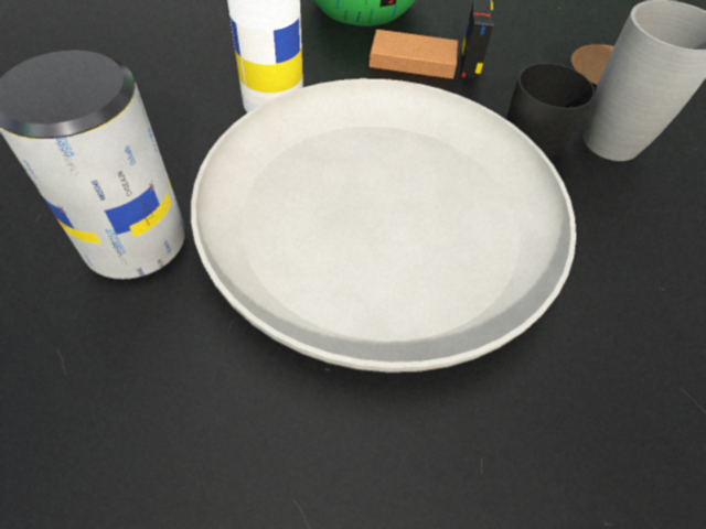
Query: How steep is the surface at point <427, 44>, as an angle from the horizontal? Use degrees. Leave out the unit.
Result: 0
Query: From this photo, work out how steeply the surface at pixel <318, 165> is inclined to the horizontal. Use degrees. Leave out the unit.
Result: 0
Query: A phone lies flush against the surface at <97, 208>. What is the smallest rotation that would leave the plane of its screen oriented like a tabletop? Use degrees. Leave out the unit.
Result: 90
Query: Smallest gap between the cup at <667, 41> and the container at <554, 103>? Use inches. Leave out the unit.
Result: 0.2
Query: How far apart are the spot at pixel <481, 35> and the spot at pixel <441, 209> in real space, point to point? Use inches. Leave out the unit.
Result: 6.9
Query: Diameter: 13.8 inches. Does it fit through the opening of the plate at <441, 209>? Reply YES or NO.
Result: NO.
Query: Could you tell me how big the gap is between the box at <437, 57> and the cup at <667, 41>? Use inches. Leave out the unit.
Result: 4.7
